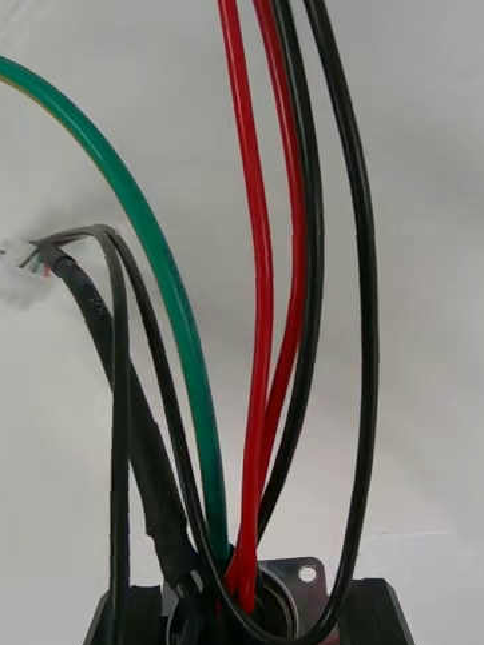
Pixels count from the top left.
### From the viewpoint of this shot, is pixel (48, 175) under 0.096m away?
no

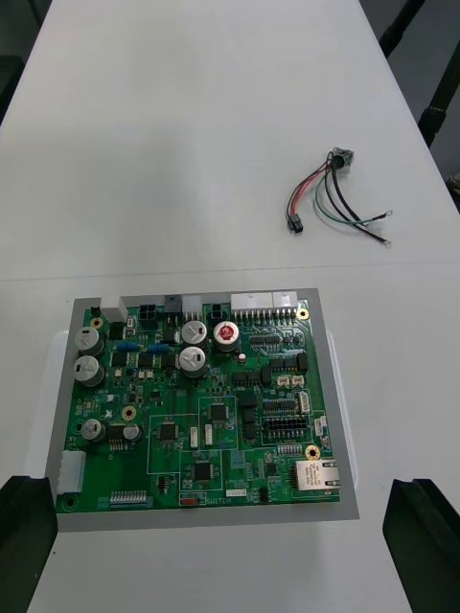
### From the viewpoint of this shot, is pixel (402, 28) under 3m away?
yes

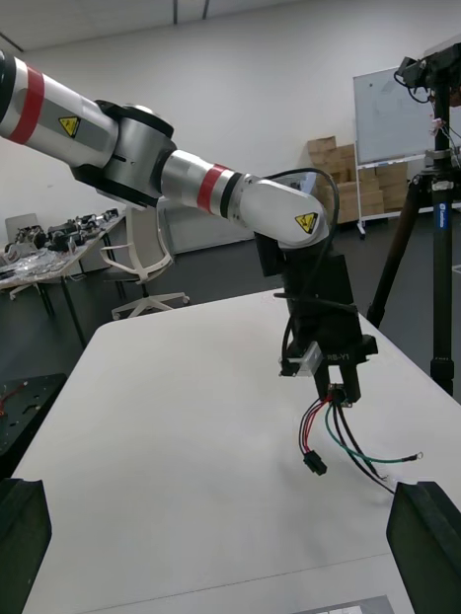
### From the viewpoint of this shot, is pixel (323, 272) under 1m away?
yes

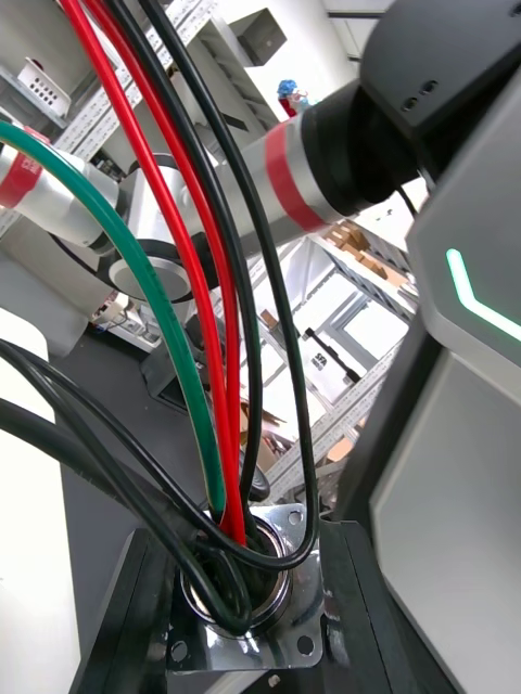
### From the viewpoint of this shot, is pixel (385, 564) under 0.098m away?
no

